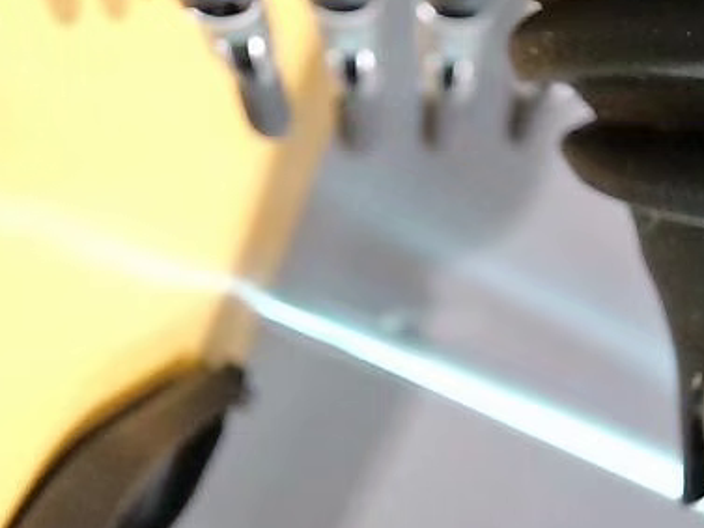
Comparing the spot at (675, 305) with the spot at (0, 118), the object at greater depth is the spot at (0, 118).
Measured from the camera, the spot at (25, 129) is 15.9 cm away.
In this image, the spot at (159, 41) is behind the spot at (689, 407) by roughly 11.3 cm.
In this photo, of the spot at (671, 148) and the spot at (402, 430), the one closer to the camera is the spot at (671, 148).
